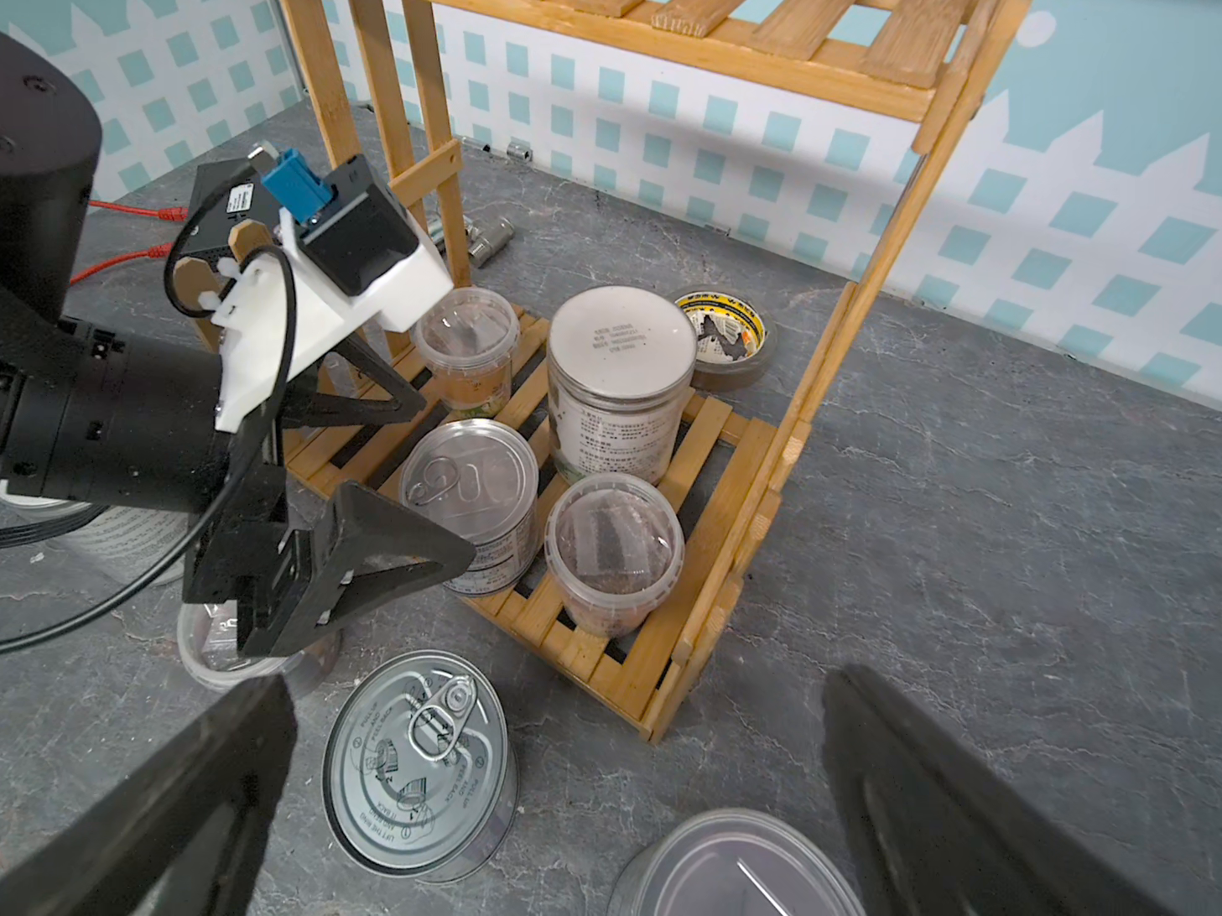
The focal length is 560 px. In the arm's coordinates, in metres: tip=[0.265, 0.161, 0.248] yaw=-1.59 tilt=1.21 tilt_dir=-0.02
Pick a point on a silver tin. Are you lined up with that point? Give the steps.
Silver tin: at (418, 767)
Where the gripper would land if lowered straight down: (556, 870)
Error right in the picture ~ -0.055 m
Error up in the picture ~ 0.024 m
Picture right, in the arm's axes = (cos(yaw), sin(yaw)) = (cos(-1.59), sin(-1.59)) = (-0.019, -1.000)
Picture up, in the arm's axes = (-sin(yaw), cos(yaw)) = (1.000, -0.019)
Move = error right * picture right + error up * picture up = -0.055 * (-0.019, -1.000) + 0.024 * (1.000, -0.019) = (0.025, 0.055) m
New position = tip + move = (0.265, 0.161) + (0.025, 0.055) = (0.290, 0.216) m
Distance to move = sqrt(0.025**2 + 0.055**2) = 0.060 m
Lined up (within 0.02 m)? 0.060 >= 0.02, so no
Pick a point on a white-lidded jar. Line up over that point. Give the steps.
White-lidded jar: at (614, 540)
Where the gripper would land if lowered straight down: (556, 870)
Error right in the picture ~ 0.029 m
Error up in the picture ~ 0.119 m
Picture right, in the arm's axes = (cos(yaw), sin(yaw)) = (cos(-1.59), sin(-1.59)) = (-0.019, -1.000)
Picture up, in the arm's axes = (-sin(yaw), cos(yaw)) = (1.000, -0.019)
Move = error right * picture right + error up * picture up = 0.029 * (-0.019, -1.000) + 0.119 * (1.000, -0.019) = (0.118, -0.031) m
New position = tip + move = (0.265, 0.161) + (0.118, -0.031) = (0.383, 0.130) m
Distance to move = sqrt(0.118**2 + (-0.031)**2) = 0.122 m
Lined up before the move (within 0.02 m)? 0.122 >= 0.02, so no
